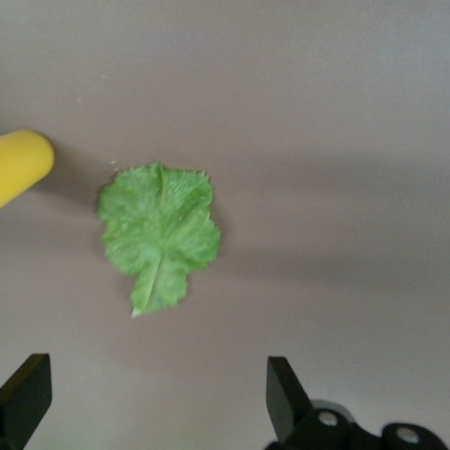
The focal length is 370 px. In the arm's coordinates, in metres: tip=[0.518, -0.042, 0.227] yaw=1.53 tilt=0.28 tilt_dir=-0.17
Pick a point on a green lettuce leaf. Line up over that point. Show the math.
Green lettuce leaf: pixel (158, 232)
Spot straight below the gripper: (179, 214)
Offset right in the picture ~ -0.020 m
Offset up in the picture ~ -0.018 m
Picture right, in the arm's axes = (cos(yaw), sin(yaw)) = (cos(1.53), sin(1.53)) = (0.041, 0.999)
Picture up, in the arm's axes = (-sin(yaw), cos(yaw)) = (-0.999, 0.041)
Move = offset right * picture right + offset up * picture up = -0.020 * (0.041, 0.999) + (-0.018) * (-0.999, 0.041) = (0.017, -0.021) m
New position = tip + move = (0.518, -0.042) + (0.017, -0.021) = (0.535, -0.063) m
Distance to move = sqrt(0.017**2 + (-0.021)**2) = 0.027 m
Lined up already (within 0.02 m)? 0.027 >= 0.02, so no
